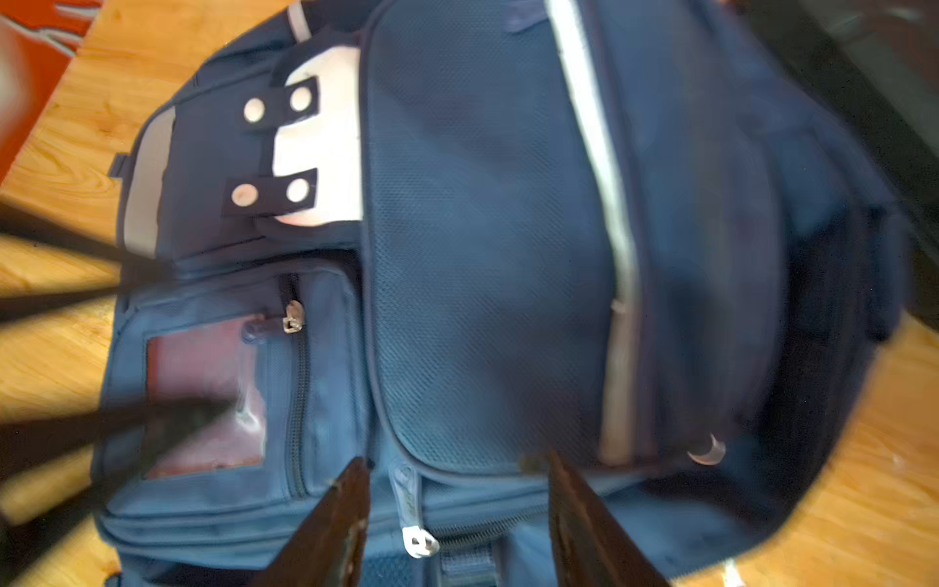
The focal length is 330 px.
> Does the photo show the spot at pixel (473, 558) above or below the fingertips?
below
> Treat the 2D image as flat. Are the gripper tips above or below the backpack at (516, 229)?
below
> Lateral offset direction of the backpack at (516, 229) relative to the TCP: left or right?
right
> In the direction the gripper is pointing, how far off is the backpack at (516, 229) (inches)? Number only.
3.3
